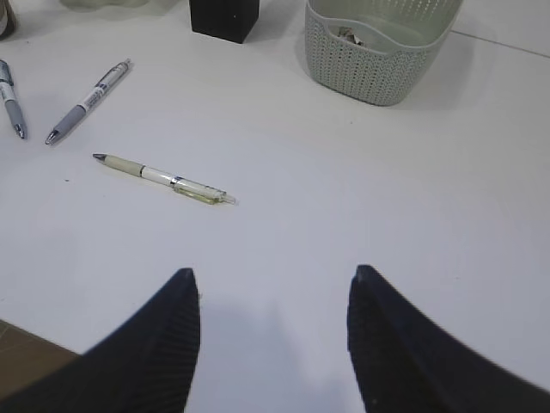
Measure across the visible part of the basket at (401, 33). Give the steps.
Physical size ≈ 14.4 cm
Opposite edges: (306, 52), (436, 52)
Size in the image = 436 - 306 = 130 px
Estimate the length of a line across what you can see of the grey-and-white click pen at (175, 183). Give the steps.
Physical size ≈ 15.0 cm
Opposite edges: (93, 156), (235, 203)
Size in the image = √((235 - 93)² + (203 - 156)²) = 150 px
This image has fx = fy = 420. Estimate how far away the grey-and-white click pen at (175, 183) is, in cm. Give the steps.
Distance = focal length · physical size / size in the image = 420 · 15.0 / 150 = 42.0 cm
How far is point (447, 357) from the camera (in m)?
0.074
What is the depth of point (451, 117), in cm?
50.0
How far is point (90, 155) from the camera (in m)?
0.426
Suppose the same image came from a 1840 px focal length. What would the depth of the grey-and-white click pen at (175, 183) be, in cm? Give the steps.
Distance = focal length · physical size / size in the image = 1840 · 15.0 / 150 = 184.0 cm
